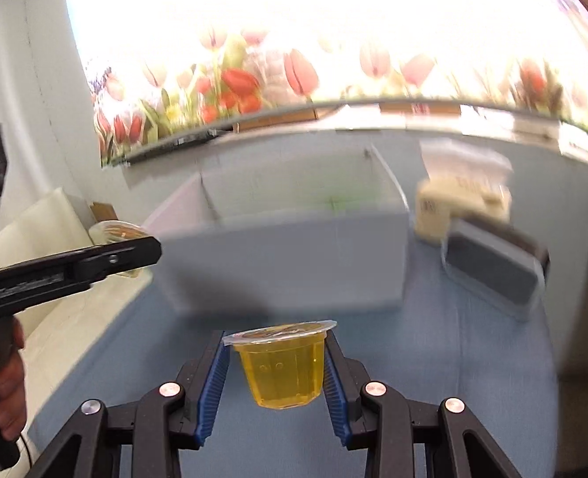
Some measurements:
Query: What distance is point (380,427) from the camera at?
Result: ~2.3 in
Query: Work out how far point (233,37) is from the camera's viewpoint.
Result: ~17.1 in
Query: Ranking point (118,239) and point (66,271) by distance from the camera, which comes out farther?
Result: point (118,239)
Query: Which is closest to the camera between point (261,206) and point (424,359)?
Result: point (424,359)
